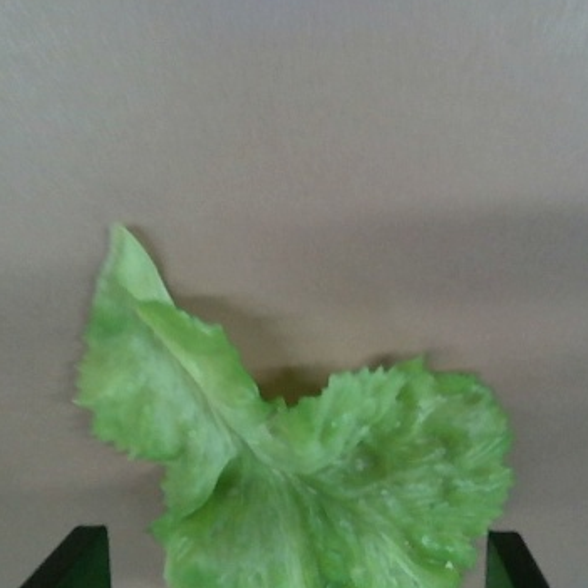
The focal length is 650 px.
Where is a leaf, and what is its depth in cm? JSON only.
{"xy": [329, 515], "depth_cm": 22.1}
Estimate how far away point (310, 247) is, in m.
0.206
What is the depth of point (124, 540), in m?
0.225
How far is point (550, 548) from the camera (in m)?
0.243
